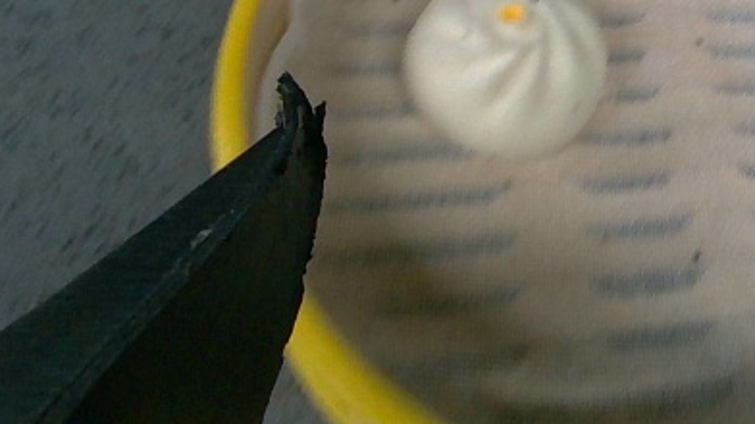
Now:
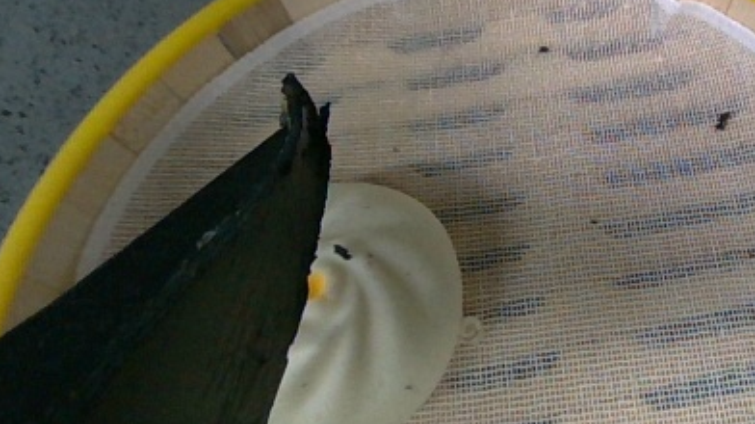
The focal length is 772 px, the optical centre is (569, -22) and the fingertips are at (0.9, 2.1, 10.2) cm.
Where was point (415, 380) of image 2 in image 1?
[580, 103]
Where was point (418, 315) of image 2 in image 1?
[583, 59]
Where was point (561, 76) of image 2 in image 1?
out of view
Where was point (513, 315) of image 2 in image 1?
[636, 97]
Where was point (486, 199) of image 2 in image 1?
[612, 14]
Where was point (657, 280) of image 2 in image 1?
[750, 90]
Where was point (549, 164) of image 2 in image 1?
out of view
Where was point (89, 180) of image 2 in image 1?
out of view
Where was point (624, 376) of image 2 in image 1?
[726, 152]
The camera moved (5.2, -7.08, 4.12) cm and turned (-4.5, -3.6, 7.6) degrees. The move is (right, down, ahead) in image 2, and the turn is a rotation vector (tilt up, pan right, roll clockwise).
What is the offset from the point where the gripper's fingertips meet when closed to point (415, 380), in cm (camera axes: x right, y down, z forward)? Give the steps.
Match in image 1: (580, 103)
Lens distortion: small
Without the rotation = (580, 103) rotated by (4.5, 3.6, -7.6) degrees = (641, 36)
Parallax in y = 36 - 380 = -344 px
Pixels from centre = 36 - (-22) = 58 px
Depth = (focal length * move down - pixels from centre * move ahead) / parallax = (772 * (-7.08) - 58 * 4.12) / (-344) = (-5465.76 - 238.96) / (-344) = -5704.72 / (-344) = 16.6 cm
Right of the camera = (x - centre x) * depth / focal length = (415 - 569) * 16.6 / 772 = -3.3 cm
Down from the camera = (y - centre y) * depth / focal length = (380 - (-22)) * 16.6 / 772 = 8.6 cm
Offset = (right, down, depth) - fingertips = (-3.3, 8.6, 16.6) - (0.9, 2.1, 10.2) = (-4.2, 6.5, 6.4) cm
Between the fingers? no
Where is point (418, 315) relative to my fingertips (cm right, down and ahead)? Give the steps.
Match in image 1: (583, 59)
Lens distortion: small
Without the rotation = (583, 59) rotated by (4.5, 3.6, -7.6) degrees = (638, -7)
Parallax in y = -7 - 315 = -322 px
Pixels from centre = -7 - (-22) = 15 px
Depth = (focal length * move down - pixels from centre * move ahead) / parallax = (772 * (-7.08) - 15 * 4.12) / (-322) = (-5465.76 - 61.8) / (-322) = -5527.56 / (-322) = 17.2 cm
Right of the camera = (x - centre x) * depth / focal length = (418 - 569) * 17.2 / 772 = -3.4 cm
Down from the camera = (y - centre y) * depth / focal length = (315 - (-22)) * 17.2 / 772 = 7.5 cm
Offset = (right, down, depth) - fingertips = (-3.4, 7.5, 17.2) - (0.9, 2.1, 10.2) = (-4.3, 5.4, 7.0) cm
Between the fingers? no
